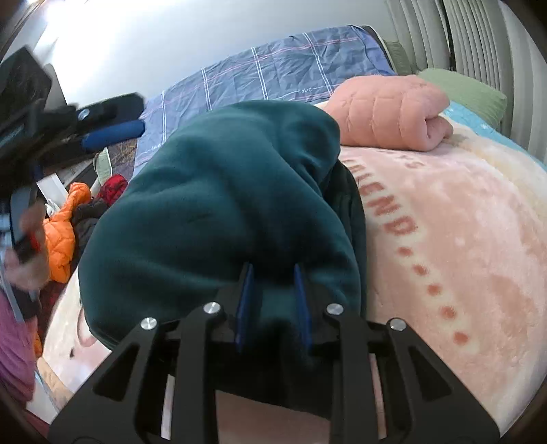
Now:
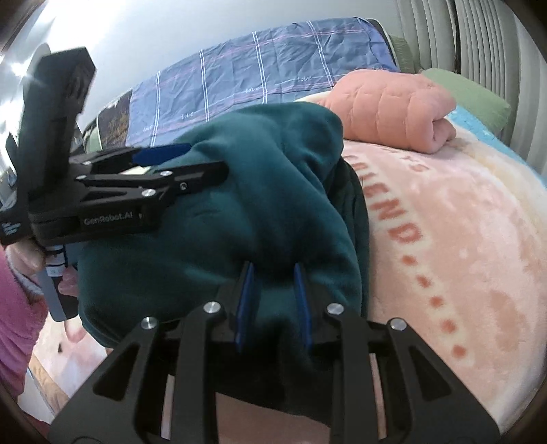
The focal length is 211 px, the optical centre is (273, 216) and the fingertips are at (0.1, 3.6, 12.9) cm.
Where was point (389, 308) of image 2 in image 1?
[387, 298]
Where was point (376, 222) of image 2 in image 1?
[372, 218]
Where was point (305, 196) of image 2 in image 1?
[302, 197]
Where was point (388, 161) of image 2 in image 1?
[384, 161]
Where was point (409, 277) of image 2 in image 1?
[405, 267]
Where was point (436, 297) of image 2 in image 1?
[434, 284]
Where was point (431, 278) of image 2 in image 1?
[428, 266]
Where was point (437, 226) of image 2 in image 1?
[432, 217]
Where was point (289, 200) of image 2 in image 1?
[286, 201]
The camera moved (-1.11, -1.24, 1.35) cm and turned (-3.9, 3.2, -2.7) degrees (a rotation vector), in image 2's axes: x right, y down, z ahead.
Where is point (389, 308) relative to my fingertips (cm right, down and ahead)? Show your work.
In image 1: (387, 298)
Lens distortion: too large to triangulate
Depth ≈ 12.6 cm
Right of the camera ≈ 8.5 cm
Down from the camera ≈ 6.7 cm
From the fingertips = (right, down, depth) − fingertips = (8.5, 6.7, 12.6) − (0.1, 3.6, 12.9) = (8.4, 3.1, -0.3) cm
Between the fingers? no
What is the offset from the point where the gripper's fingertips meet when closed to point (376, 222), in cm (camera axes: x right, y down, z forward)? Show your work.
In image 1: (372, 218)
Lens distortion: small
With the camera's turn undone = (372, 218) rotated by (3.9, -3.2, 2.7) degrees = (358, 208)
Disparity in x = 358 − 376 = -18 px
Pixels from centre = 358 − 273 = 85 px
Depth = (focal length × move right − pixels from centre × move ahead) / disparity = (211 × (-1.11) − 85 × 1.35) / (-18) = (-234.21 − 114.75) / (-18) = -348.96 / (-18) = 19.4 cm
Right of the camera ≈ 10.3 cm
Down from the camera ≈ 0.6 cm
From the fingertips = (right, down, depth) − fingertips = (10.3, 0.6, 19.4) − (0.1, 3.6, 12.9) = (10.2, -3.0, 6.5) cm
Between the fingers? no
